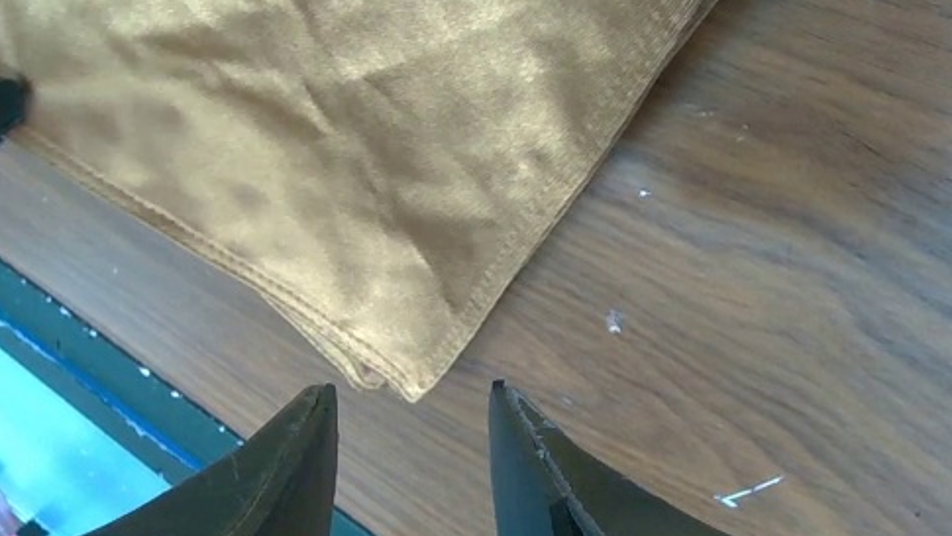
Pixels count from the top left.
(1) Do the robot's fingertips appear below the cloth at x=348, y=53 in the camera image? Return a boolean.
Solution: True
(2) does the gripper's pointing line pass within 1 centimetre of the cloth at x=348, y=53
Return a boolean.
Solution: False
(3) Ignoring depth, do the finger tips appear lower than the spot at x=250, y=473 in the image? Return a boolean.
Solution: False
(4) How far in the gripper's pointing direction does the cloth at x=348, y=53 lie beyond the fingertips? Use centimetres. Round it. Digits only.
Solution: 10
